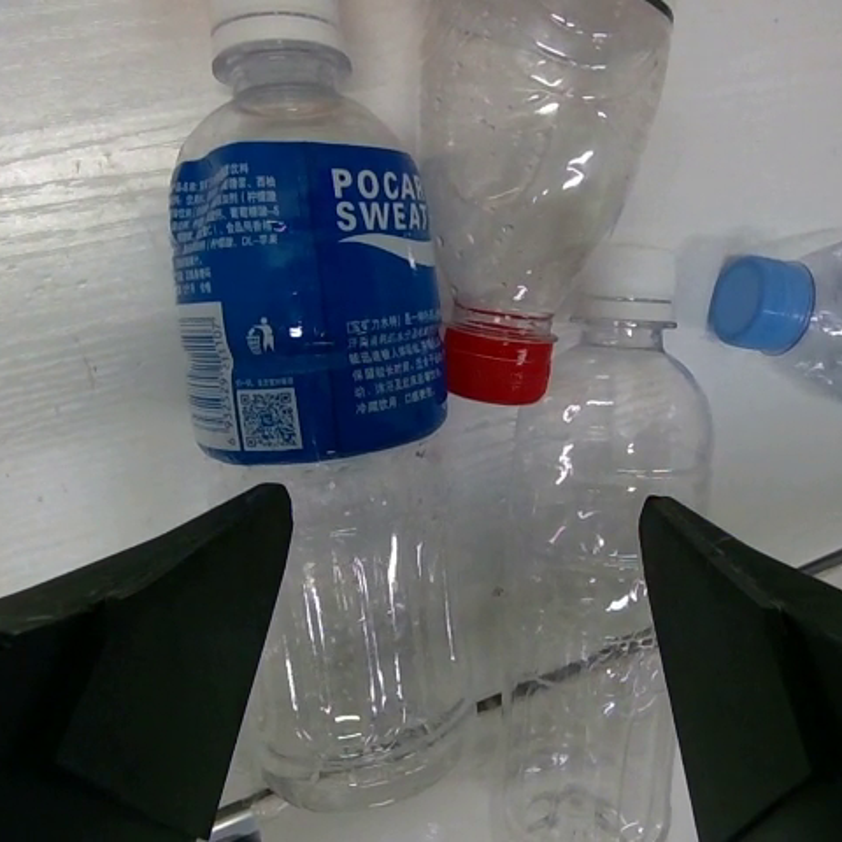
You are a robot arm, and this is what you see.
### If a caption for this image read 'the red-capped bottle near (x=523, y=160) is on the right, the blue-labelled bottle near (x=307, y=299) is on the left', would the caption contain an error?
No

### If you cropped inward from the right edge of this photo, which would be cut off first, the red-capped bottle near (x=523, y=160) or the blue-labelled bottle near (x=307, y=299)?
The red-capped bottle

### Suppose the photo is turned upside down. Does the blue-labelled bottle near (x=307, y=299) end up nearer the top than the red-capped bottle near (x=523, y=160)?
Yes

